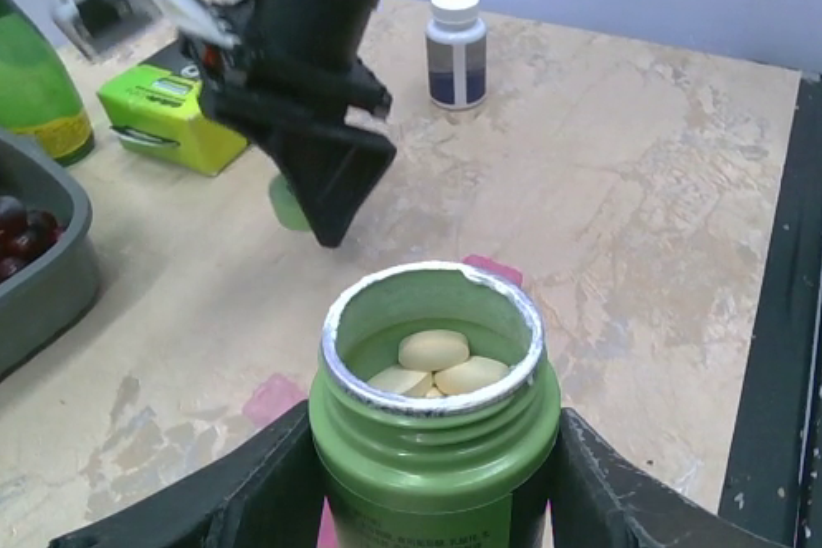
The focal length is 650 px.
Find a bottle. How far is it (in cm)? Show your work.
Location: (457, 32)
Endpoints: (427, 48), (485, 48)
Size in pixels = 485 - 427 = 58 px
Actual size ~ 4.8 cm
Distance from the camera = focal length * actual size / size in pixels = 650 * 4.8 / 58 = 53.8 cm
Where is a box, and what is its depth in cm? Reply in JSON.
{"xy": [152, 110], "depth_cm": 48.0}
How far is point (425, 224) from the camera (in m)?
0.469
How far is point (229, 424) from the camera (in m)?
0.360
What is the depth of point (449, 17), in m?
0.511
